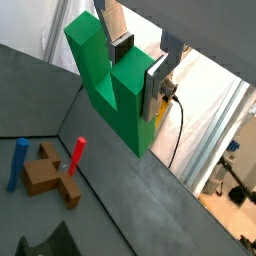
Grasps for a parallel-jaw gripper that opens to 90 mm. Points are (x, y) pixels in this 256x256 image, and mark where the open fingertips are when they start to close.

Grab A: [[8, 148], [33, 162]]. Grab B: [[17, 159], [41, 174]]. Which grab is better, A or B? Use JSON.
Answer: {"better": "A", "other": "finger_hits_object"}

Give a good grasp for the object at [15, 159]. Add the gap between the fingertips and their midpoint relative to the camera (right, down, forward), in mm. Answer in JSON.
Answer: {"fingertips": [[6, 154], [31, 160]], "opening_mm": 45, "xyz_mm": [-223, 44, 328]}

